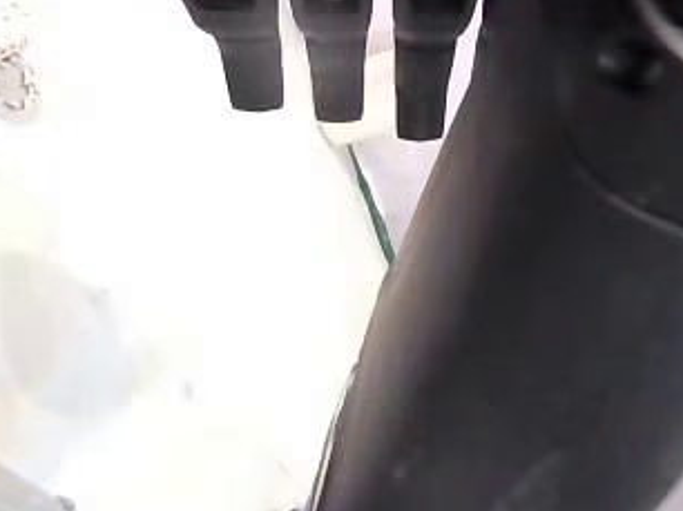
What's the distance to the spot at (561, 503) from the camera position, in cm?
Roughly 7.5 cm.
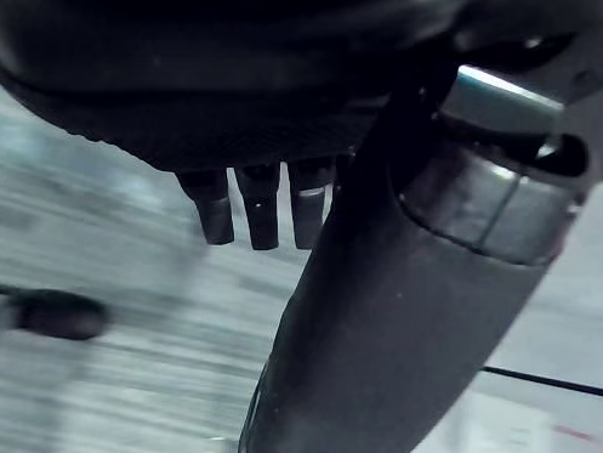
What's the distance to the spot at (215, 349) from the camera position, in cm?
Roughly 64.6 cm.
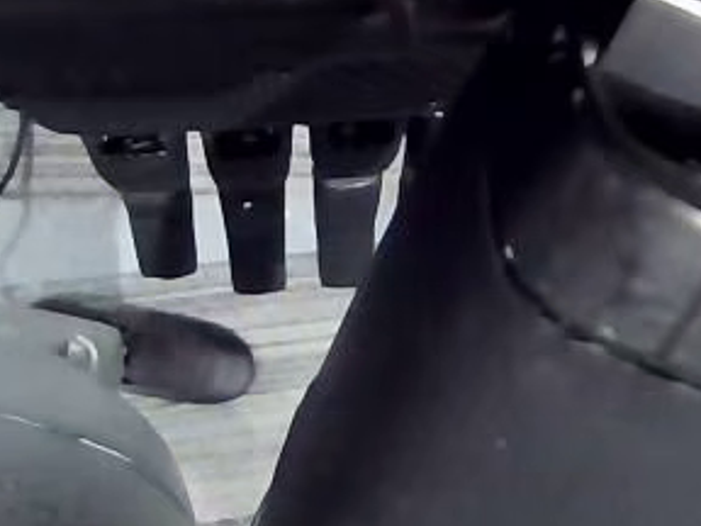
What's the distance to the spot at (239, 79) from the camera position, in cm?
Roughly 8.2 cm.
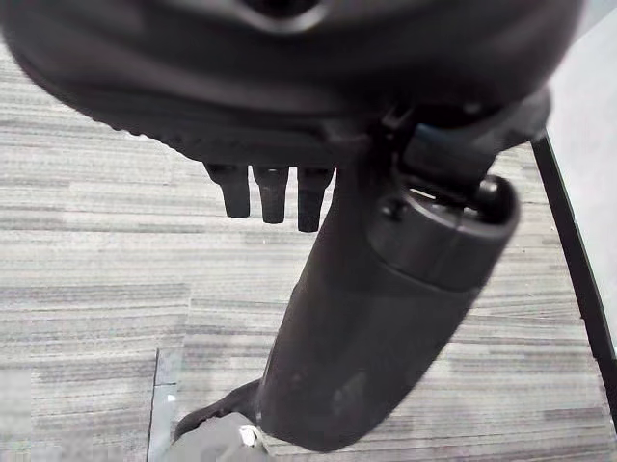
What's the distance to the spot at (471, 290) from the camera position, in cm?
Roughly 6.2 cm.
